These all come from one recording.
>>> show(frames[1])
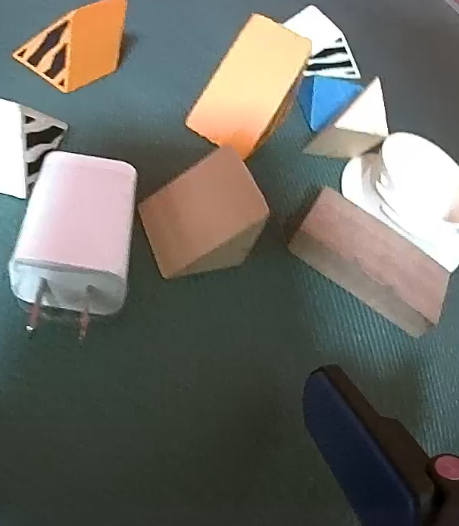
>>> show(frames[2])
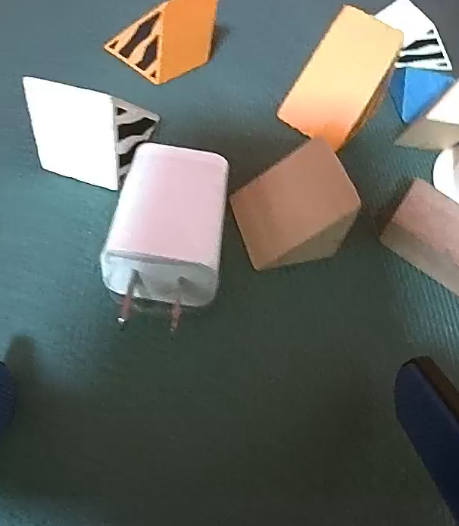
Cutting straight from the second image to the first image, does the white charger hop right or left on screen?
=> left
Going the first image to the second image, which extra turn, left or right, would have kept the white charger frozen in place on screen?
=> right
